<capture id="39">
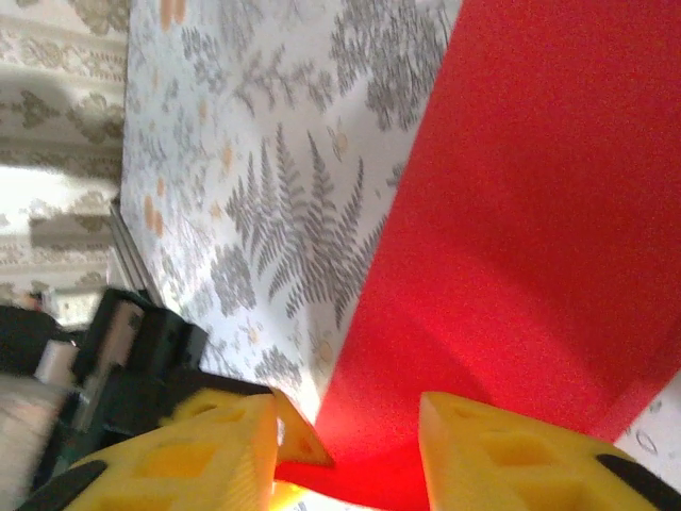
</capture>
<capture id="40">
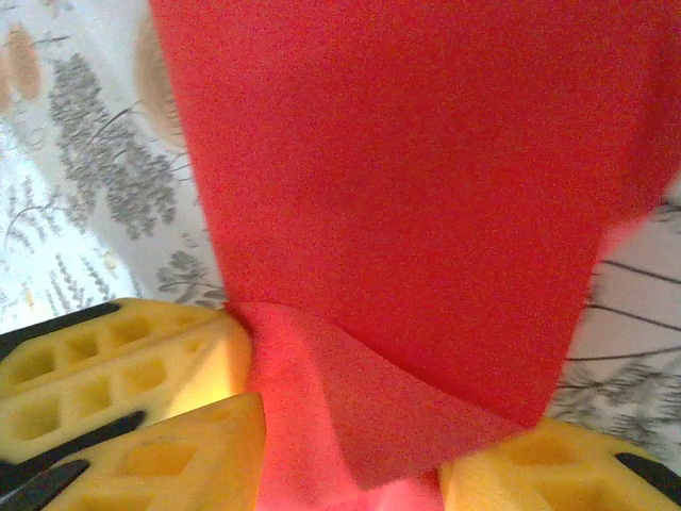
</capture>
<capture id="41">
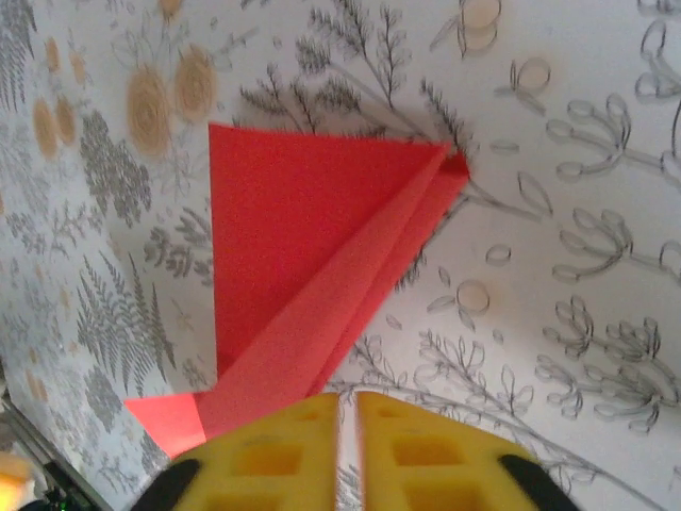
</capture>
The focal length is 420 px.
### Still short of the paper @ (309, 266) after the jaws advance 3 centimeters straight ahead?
yes

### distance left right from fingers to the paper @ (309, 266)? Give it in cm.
left by 1.2

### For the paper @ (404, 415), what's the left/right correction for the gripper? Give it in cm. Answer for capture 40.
right by 1.2

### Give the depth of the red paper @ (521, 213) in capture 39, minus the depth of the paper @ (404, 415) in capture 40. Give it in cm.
3.1

